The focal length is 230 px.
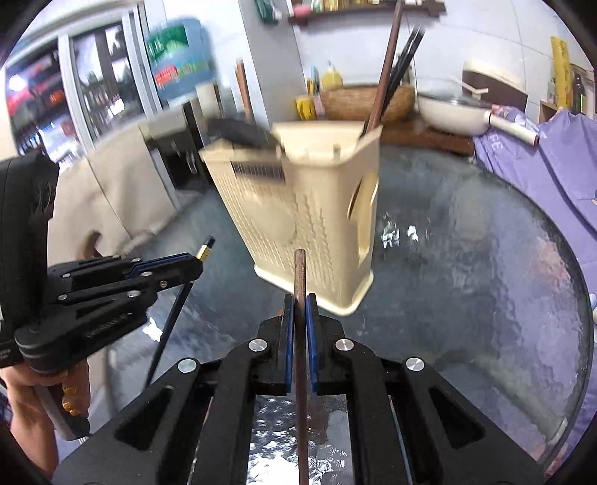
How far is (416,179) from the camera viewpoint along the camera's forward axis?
0.386m

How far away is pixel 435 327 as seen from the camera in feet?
0.577

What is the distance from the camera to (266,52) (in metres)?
0.755

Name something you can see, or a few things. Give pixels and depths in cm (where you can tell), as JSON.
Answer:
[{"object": "brown wooden chopstick", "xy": [299, 267]}, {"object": "white pan", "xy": [452, 112], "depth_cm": 49.6}]

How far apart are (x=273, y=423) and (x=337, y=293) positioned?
128 millimetres

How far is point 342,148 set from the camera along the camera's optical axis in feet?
0.570

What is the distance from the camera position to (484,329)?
15.4 cm

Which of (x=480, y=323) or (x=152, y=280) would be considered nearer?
(x=152, y=280)

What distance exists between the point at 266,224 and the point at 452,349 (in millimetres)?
200

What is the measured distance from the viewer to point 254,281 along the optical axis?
26.9 centimetres

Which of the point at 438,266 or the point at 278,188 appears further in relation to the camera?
the point at 438,266

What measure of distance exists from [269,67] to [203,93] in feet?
1.121

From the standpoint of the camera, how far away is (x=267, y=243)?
0.698 ft

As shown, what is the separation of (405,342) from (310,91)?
1213 mm

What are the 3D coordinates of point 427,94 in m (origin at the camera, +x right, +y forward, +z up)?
(0.431, 0.561, 0.488)

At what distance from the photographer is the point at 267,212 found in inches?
6.92

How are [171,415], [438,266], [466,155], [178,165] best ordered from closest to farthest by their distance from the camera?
[171,415] < [438,266] < [466,155] < [178,165]

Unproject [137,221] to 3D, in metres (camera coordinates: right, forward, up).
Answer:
(-0.776, 0.913, 0.096)
